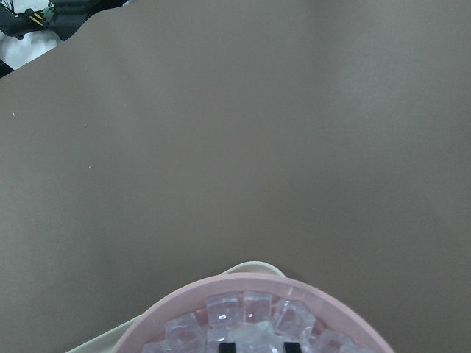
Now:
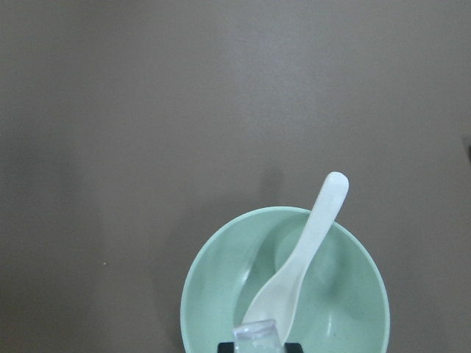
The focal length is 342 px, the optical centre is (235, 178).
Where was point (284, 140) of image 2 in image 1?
out of view
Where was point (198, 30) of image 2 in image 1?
[429, 25]
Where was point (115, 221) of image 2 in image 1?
[460, 225]
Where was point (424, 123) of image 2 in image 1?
out of view
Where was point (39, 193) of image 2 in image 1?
[369, 221]
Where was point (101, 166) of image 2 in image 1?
[414, 178]
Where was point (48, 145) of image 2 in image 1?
[351, 175]
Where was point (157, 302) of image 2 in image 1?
out of view
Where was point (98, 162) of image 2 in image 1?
[409, 175]
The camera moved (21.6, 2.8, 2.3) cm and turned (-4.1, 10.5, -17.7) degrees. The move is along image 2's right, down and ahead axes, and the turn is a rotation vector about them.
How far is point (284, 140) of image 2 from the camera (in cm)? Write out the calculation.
Match in image 1: out of view, so can't triangulate
Depth: about 32.0 cm
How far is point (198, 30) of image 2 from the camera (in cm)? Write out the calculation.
Match in image 1: (429, 25)
Lens distortion: small
Without the rotation = (429, 25) rotated by (4.1, -10.5, 17.7) degrees = (395, 64)
Disparity in x = 395 - 198 = 197 px
Pixels from centre = 395 - 235 = 160 px
Depth = (focal length * move right - pixels from centre * move ahead) / disparity = (342 * 21.6 - 160 * 2.3) / 197 = (7387.2 - 368) / 197 = 7019.2 / 197 = 35.6 cm
